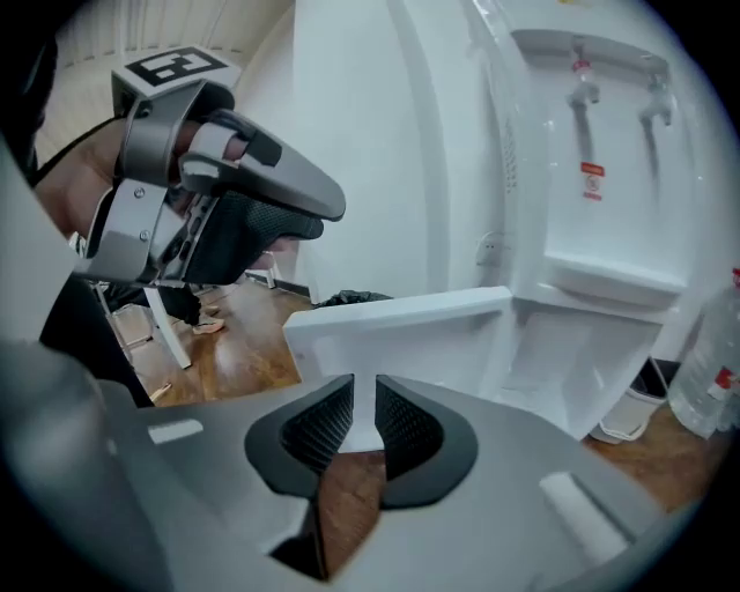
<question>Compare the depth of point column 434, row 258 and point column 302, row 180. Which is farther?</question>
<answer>Point column 434, row 258.</answer>
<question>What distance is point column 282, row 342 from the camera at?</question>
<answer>0.780 metres.</answer>
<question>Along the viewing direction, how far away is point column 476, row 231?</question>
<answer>0.498 metres.</answer>
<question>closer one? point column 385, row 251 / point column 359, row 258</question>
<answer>Point column 385, row 251.</answer>
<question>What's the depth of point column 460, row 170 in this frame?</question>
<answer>0.455 metres.</answer>
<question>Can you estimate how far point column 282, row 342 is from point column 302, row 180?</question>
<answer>0.848 metres.</answer>
